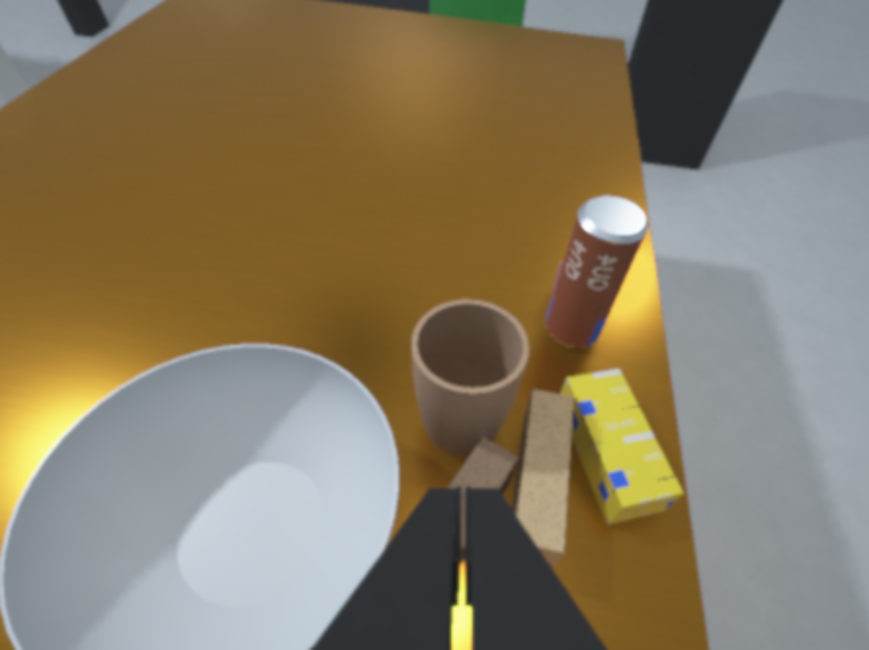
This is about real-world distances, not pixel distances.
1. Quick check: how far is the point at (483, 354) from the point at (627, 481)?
14 centimetres.
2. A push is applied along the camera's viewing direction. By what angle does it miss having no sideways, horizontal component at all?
40 degrees.
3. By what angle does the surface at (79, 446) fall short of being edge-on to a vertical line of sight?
8 degrees.
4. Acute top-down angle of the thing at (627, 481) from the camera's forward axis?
12 degrees.
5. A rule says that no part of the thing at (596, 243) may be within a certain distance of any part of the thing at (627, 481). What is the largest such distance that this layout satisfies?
5 centimetres.
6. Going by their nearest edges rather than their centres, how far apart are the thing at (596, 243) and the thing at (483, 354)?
9 centimetres.
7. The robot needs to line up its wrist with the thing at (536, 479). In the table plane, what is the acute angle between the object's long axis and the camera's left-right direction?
77 degrees.
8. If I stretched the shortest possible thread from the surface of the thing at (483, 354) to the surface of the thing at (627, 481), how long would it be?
5 centimetres.
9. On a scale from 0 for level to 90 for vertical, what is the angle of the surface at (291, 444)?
33 degrees.
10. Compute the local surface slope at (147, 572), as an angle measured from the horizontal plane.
33 degrees.
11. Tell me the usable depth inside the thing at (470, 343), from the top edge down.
10 centimetres.
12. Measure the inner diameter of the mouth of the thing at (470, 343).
7 centimetres.
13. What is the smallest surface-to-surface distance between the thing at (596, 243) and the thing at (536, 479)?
8 centimetres.
